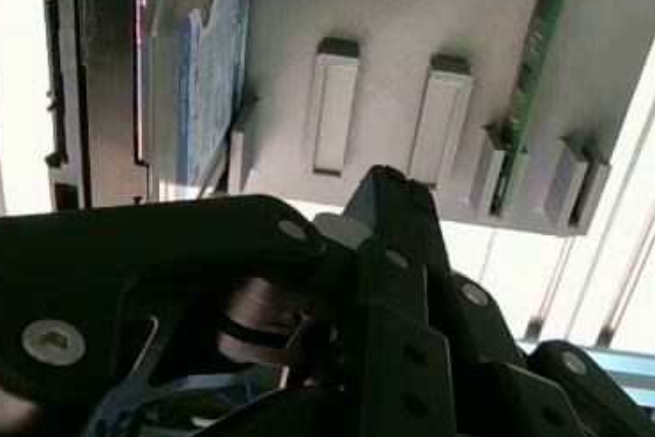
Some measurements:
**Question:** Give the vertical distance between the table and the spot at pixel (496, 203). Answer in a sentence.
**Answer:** Its height is 2.4 centimetres.

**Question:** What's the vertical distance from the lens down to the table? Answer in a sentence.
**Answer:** The camera is at 29.8 centimetres.

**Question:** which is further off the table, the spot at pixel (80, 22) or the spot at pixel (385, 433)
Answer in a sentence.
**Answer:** The spot at pixel (385, 433) is higher.

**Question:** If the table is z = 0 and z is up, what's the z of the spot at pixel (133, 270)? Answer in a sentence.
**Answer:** Its height is 22.4 centimetres.

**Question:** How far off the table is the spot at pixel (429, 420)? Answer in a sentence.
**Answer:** Its height is 23.8 centimetres.

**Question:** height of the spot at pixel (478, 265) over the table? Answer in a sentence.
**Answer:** It's 0.0 centimetres up.

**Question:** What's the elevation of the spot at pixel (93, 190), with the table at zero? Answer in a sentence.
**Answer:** It's 15.1 centimetres up.

